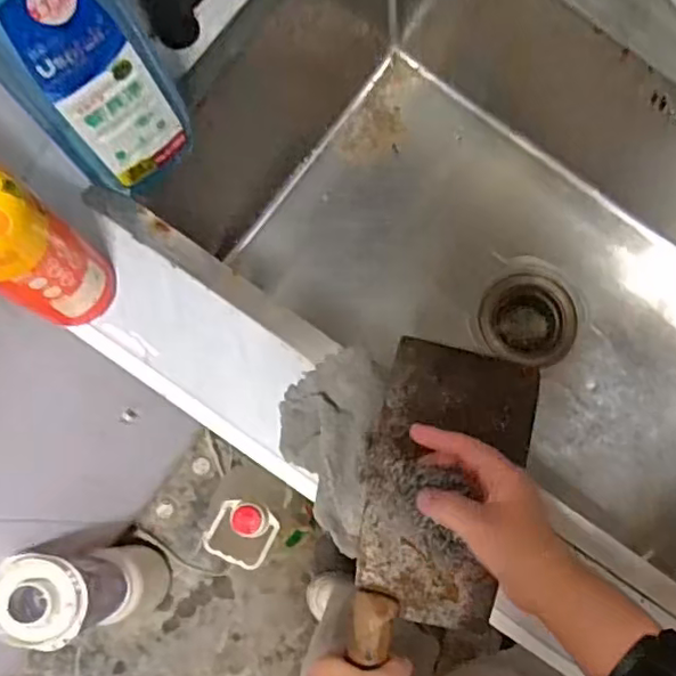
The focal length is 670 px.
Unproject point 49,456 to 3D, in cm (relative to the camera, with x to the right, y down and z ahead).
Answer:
(-37.6, 16.8, 96.9)

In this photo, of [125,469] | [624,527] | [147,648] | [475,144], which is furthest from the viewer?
[147,648]

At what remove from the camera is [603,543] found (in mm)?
487

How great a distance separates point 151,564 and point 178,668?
0.631ft

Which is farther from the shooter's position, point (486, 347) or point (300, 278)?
point (300, 278)

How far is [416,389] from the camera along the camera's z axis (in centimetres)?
51.7

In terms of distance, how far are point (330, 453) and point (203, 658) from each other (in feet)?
2.90

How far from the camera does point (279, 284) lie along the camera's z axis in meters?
0.83

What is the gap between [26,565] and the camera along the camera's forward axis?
940 mm

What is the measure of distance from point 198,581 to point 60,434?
16.61 inches

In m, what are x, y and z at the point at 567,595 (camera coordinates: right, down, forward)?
(0.133, 0.150, 0.359)

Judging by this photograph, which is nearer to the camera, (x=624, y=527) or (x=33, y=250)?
(x=33, y=250)

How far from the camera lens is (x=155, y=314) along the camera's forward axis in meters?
0.57

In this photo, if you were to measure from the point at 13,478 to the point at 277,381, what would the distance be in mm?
560

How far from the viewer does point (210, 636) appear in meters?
1.21

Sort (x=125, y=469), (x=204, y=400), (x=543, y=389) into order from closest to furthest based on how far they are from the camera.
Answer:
(x=204, y=400), (x=543, y=389), (x=125, y=469)

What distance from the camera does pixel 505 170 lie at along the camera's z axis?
30.61 inches

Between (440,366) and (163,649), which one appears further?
(163,649)

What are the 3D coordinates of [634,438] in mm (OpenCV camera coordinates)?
(320, 107, 679)

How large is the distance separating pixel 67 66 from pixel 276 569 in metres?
0.93

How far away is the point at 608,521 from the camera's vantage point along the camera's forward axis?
2.136ft

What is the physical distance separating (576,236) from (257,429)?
0.42 meters

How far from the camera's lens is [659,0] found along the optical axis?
1.999 feet
